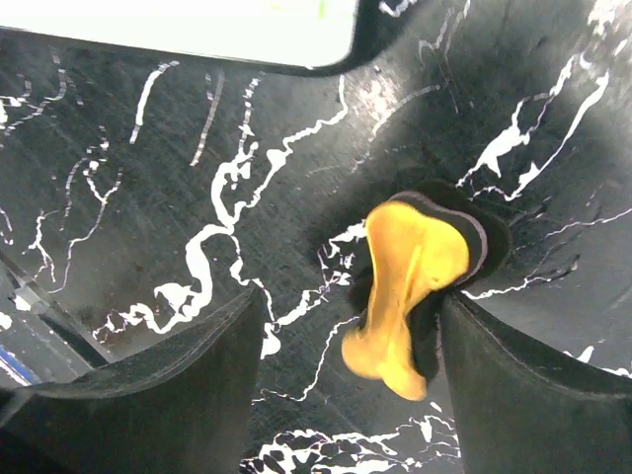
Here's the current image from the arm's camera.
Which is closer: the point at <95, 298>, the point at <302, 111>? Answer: The point at <302, 111>
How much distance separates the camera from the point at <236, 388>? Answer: 11.3 cm
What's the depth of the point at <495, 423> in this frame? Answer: 8.5 cm
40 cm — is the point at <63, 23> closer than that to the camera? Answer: Yes
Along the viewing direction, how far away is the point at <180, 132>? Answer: 17.4 cm
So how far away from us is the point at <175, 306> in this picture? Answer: 22.1 cm
